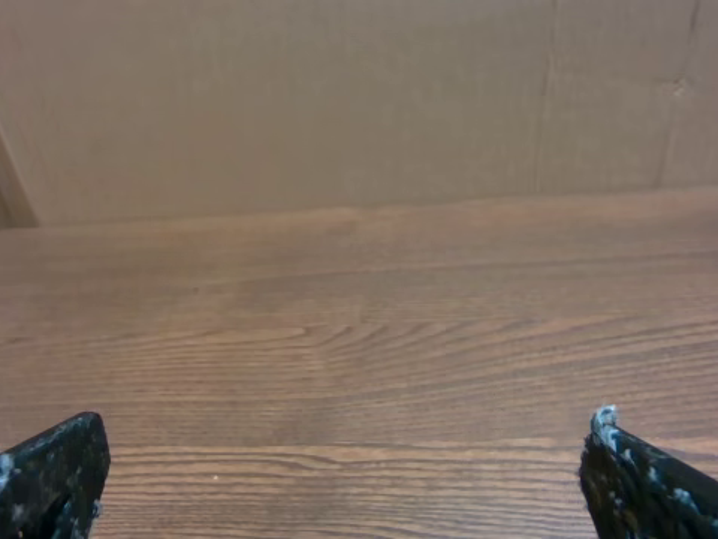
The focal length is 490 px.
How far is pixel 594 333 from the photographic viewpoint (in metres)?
0.371

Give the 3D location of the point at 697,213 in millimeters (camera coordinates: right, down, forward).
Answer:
(365, -60, 524)

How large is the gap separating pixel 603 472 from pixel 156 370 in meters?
0.360

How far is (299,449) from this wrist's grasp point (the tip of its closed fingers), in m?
0.224

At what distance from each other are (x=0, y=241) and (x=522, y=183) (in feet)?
2.256

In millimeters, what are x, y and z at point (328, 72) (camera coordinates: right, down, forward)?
(-35, -224, 552)

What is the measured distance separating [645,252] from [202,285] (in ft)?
1.421

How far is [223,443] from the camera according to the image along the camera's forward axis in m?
0.311

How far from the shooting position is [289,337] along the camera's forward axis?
1.319ft

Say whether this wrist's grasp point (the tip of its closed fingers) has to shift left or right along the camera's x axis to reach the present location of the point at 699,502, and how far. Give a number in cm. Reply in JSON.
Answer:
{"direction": "right", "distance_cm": 4.9}

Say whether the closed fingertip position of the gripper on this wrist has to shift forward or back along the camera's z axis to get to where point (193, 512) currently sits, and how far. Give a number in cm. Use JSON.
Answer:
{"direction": "forward", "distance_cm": 17.6}

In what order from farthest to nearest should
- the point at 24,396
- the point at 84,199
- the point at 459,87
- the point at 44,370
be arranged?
the point at 84,199 > the point at 459,87 > the point at 44,370 > the point at 24,396

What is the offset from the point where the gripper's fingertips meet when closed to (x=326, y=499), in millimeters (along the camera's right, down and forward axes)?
(-16, 95, 176)

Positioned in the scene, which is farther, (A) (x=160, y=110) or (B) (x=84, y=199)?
(B) (x=84, y=199)

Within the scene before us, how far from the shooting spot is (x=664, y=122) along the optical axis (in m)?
0.558

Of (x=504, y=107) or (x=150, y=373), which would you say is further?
(x=504, y=107)

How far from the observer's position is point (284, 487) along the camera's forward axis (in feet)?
0.918

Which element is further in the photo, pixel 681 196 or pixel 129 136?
pixel 129 136

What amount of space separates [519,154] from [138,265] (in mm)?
463

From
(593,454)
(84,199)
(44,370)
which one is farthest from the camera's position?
(84,199)

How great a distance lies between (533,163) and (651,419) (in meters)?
0.369

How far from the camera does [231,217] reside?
634mm

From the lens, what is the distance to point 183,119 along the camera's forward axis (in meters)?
0.588

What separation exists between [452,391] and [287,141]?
38.5cm

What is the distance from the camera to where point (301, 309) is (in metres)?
0.435

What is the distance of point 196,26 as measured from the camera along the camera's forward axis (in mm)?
536

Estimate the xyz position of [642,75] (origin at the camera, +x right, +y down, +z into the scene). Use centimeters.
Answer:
(31.2, -21.3, 53.5)
